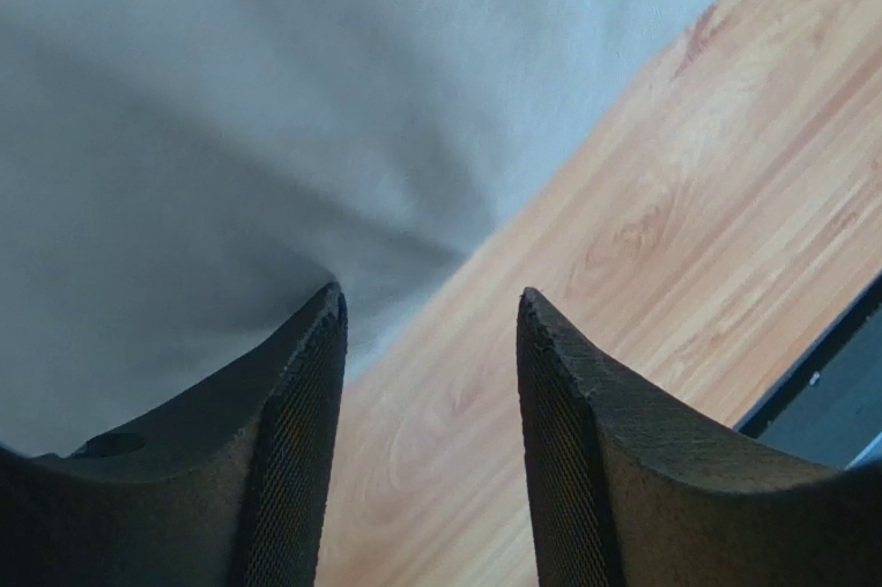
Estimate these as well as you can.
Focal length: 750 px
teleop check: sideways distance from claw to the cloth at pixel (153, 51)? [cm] I need to move sideways to line up with the cloth at pixel (153, 51), and the move is 5.2 cm left.
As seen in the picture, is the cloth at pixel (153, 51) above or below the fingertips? The cloth at pixel (153, 51) appears above the fingertips in the picture.
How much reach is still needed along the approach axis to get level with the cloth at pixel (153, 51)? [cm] Ignoring sideways offset, the cloth at pixel (153, 51) is ahead of the fingertips along the gripper's pointing direction by 3.1 cm.
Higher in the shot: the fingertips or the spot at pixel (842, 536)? In the shot, the fingertips appear higher than the spot at pixel (842, 536).
